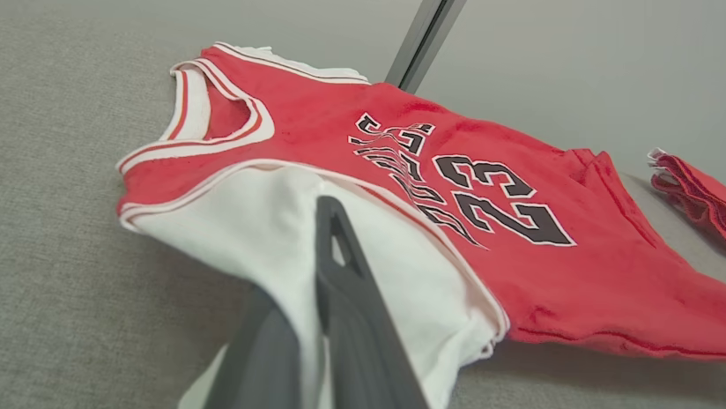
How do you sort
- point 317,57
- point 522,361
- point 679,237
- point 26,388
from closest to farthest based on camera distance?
point 26,388 → point 522,361 → point 679,237 → point 317,57

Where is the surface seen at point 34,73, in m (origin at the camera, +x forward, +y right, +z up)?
(0.258, -0.216, 0.086)

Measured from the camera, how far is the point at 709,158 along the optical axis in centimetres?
97.7

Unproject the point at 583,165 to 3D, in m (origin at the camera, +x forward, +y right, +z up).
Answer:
(0.460, 0.226, 0.041)

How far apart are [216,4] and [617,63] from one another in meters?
0.715

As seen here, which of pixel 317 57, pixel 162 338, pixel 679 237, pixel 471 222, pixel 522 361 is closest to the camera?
pixel 162 338

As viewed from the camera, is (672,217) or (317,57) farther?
(317,57)

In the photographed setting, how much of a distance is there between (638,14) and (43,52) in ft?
2.838

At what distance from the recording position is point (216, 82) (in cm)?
32.2

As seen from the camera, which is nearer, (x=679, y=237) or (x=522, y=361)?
(x=522, y=361)

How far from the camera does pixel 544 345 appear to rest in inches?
10.27

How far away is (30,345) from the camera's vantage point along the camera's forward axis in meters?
0.150

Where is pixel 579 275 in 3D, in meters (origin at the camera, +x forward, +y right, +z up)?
(0.293, 0.139, -0.045)

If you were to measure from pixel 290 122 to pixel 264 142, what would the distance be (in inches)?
1.77

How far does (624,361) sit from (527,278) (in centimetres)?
8.6

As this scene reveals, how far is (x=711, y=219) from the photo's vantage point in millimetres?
479

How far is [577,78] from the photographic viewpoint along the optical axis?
0.819m

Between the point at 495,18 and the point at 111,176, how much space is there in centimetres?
68.9

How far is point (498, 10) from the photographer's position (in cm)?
71.7

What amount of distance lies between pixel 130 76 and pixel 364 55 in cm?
50.5

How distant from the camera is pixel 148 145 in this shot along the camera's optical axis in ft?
0.742

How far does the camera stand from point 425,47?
756mm

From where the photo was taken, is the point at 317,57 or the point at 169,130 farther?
the point at 317,57
